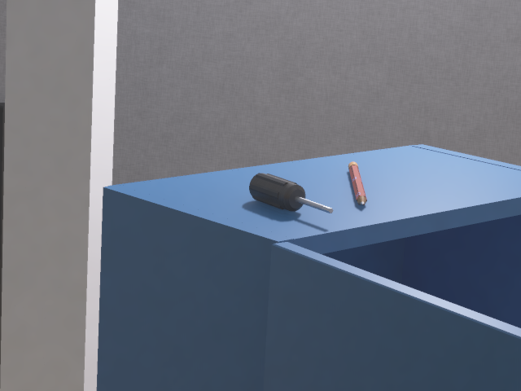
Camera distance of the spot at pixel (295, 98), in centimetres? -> Around 393.6 cm.
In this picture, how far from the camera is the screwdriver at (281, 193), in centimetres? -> Roughly 110.8 cm.
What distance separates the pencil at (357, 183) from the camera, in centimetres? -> 119.1 cm or so.
